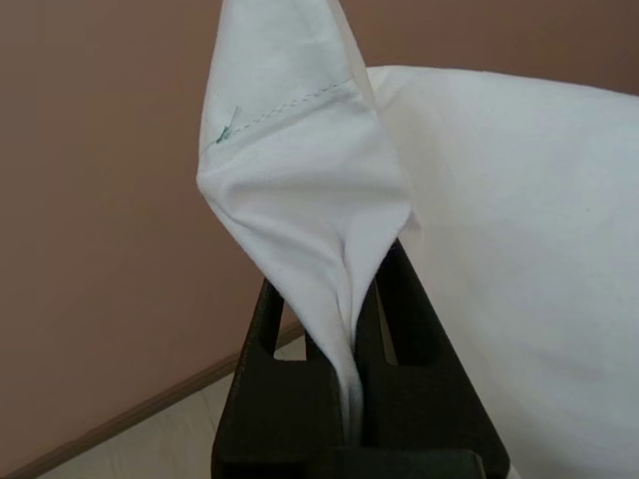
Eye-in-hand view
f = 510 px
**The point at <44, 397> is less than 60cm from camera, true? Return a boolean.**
false

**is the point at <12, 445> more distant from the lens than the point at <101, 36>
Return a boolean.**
true

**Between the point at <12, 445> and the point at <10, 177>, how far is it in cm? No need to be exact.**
about 46cm

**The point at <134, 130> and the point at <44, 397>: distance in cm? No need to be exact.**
about 53cm

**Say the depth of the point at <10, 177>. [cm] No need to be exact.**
about 63cm

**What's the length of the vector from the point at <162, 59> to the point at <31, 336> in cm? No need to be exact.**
about 49cm

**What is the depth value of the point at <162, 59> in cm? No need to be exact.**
about 63cm

